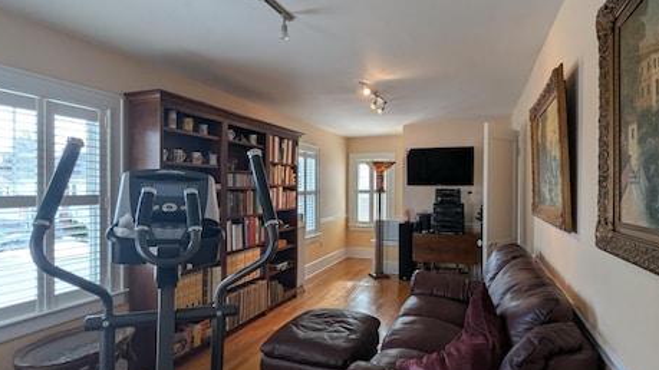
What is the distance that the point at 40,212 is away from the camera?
1.15m

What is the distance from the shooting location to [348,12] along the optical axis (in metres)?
2.19

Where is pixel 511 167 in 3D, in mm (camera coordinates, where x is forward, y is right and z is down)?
(4003, 1891, -185)

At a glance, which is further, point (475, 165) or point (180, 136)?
point (475, 165)

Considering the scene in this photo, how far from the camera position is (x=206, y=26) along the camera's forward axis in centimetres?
238

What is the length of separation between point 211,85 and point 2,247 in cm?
216

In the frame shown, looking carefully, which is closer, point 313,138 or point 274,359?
point 274,359

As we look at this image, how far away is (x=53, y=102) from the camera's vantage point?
241cm

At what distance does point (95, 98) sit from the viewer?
2.68m

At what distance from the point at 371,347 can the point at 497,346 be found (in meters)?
1.24

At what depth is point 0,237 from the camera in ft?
7.02

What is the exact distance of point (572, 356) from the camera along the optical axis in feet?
4.50

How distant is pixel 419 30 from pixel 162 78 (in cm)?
214

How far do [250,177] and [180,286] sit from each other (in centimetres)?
142

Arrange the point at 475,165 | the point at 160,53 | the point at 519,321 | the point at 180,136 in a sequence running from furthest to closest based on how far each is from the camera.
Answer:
the point at 475,165 → the point at 180,136 → the point at 160,53 → the point at 519,321

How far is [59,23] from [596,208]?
9.93 ft

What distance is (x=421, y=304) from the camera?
9.92ft

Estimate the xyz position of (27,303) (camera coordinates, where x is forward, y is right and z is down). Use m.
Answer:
(2.28, -1.82, 0.71)

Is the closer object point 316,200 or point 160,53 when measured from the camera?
point 160,53

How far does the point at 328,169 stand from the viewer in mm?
6573

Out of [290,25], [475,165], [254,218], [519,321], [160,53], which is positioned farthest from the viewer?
[475,165]

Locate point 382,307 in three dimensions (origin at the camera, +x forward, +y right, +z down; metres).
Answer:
(4.50, 0.62, 1.45)

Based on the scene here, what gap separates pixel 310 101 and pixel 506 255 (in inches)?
102
